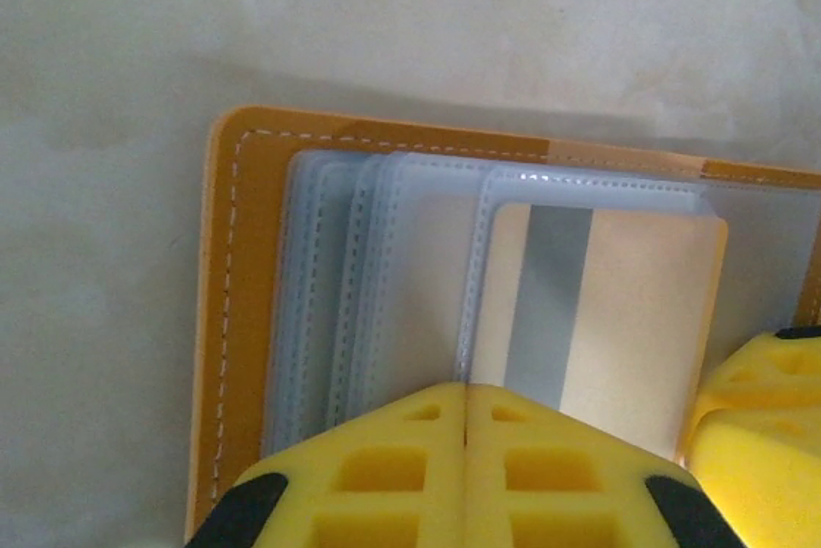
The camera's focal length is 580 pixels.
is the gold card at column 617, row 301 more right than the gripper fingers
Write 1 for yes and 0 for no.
1
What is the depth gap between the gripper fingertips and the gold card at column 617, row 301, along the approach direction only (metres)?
The along-axis distance from the fingertips to the gold card at column 617, row 301 works out to 0.018 metres.
